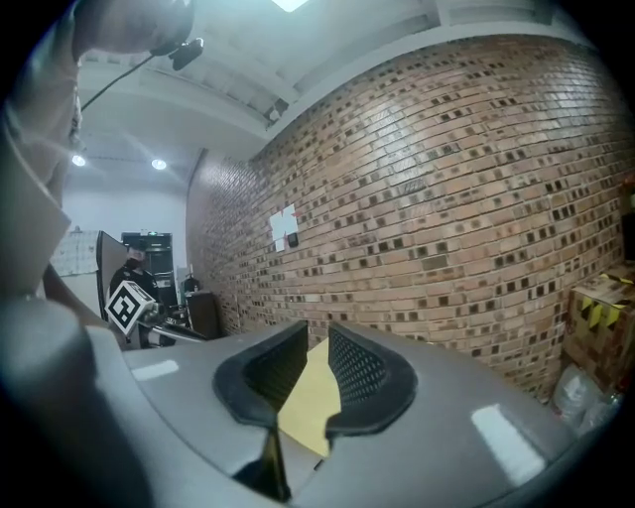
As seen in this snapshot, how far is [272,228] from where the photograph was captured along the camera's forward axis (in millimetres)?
1222

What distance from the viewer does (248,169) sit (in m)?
1.504

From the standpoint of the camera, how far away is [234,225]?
1.678m

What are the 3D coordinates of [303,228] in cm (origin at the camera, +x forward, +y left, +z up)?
(102.4, 10.1, 13.4)

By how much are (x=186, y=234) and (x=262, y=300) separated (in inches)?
197.55

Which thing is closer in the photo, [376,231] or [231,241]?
[376,231]

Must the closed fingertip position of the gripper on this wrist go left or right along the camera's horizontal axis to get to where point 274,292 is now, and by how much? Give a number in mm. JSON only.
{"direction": "left", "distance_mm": 364}

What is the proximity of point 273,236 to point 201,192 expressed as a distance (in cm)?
309.3

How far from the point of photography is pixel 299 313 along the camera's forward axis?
106.2 centimetres

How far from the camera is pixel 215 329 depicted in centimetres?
205.7

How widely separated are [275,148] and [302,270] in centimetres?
113.0

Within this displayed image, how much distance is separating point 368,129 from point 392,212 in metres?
0.527

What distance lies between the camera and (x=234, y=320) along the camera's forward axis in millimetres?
1809

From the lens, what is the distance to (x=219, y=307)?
85.04 inches

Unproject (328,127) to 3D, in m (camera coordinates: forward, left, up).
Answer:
(0.877, -0.077, 0.836)

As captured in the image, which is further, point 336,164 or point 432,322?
point 336,164

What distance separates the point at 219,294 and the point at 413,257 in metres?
2.592

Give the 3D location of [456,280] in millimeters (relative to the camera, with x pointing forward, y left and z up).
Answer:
(510, -606, -141)

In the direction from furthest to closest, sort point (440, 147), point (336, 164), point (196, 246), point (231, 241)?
point (196, 246)
point (231, 241)
point (336, 164)
point (440, 147)

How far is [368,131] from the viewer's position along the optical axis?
721 millimetres

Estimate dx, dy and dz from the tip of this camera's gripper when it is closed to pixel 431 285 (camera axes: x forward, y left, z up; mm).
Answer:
(473, -522, -116)

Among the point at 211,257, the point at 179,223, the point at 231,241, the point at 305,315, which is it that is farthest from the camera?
the point at 179,223

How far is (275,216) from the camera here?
1.201 m

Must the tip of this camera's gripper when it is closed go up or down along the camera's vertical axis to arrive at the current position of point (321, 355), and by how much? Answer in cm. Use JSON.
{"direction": "down", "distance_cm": 50.3}

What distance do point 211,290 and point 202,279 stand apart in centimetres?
69.6

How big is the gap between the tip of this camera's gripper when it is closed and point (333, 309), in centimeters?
85.1
